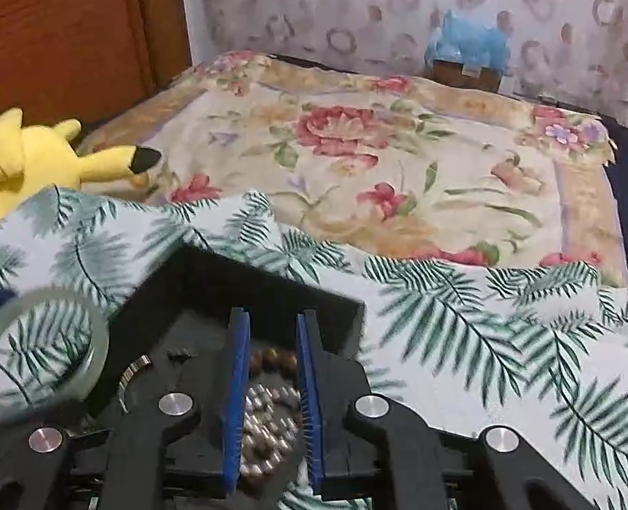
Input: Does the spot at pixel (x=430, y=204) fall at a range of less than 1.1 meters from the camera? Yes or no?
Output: yes
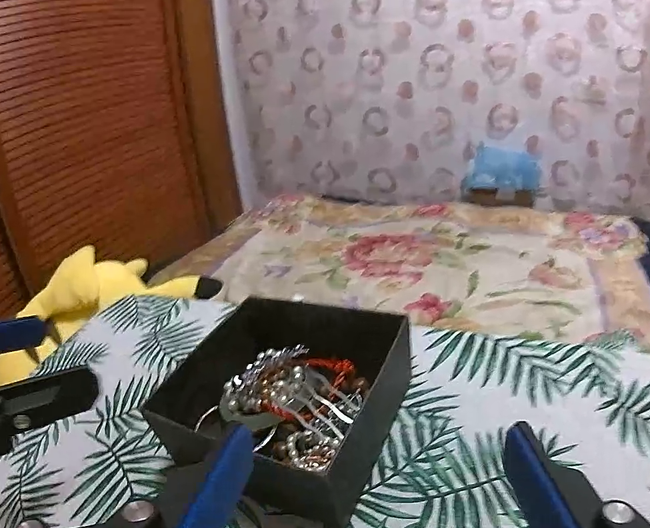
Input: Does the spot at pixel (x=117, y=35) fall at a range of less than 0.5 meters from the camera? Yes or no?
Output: no
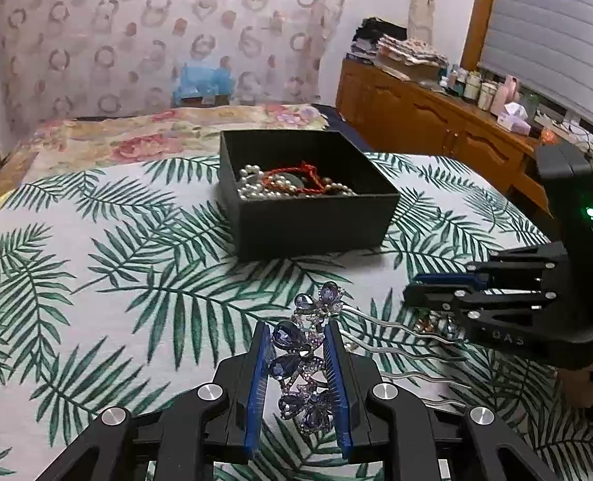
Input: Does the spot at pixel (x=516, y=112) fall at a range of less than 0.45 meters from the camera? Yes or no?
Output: no
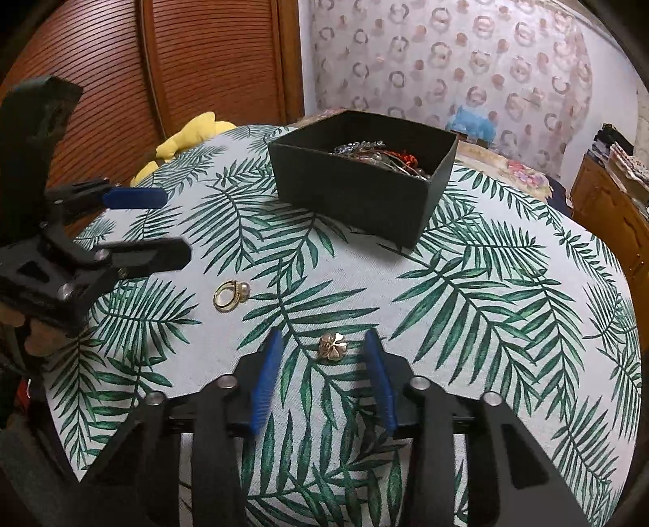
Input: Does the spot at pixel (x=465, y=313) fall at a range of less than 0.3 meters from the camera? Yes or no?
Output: yes
